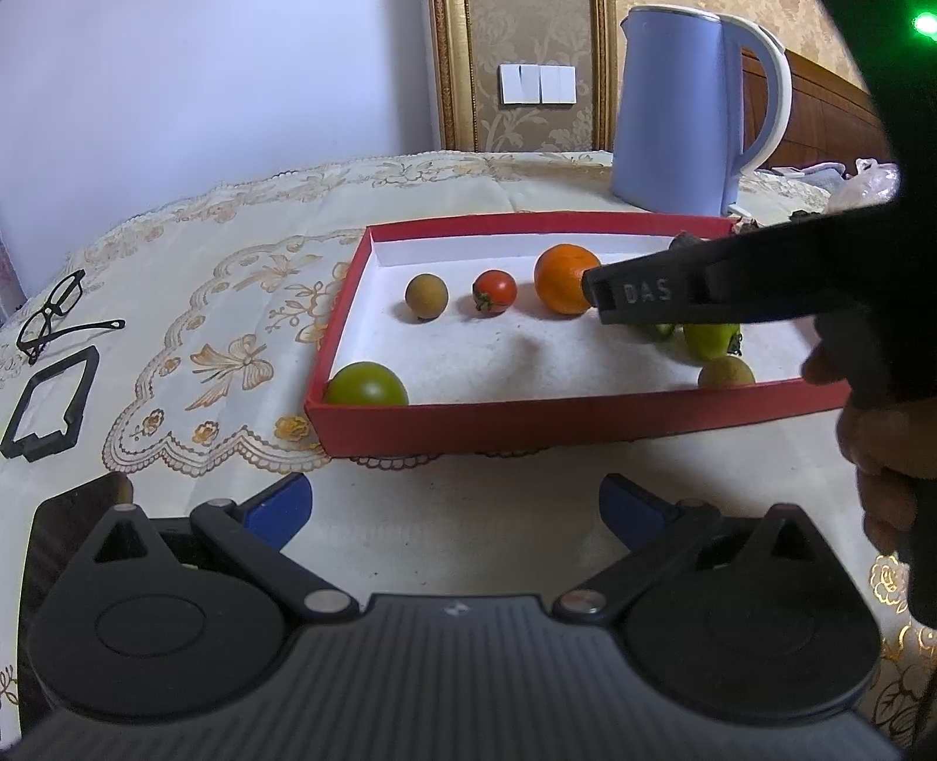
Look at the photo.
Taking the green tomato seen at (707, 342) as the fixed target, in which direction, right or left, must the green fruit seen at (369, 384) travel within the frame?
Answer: Right.
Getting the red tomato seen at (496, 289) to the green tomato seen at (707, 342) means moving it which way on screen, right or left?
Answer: Right.
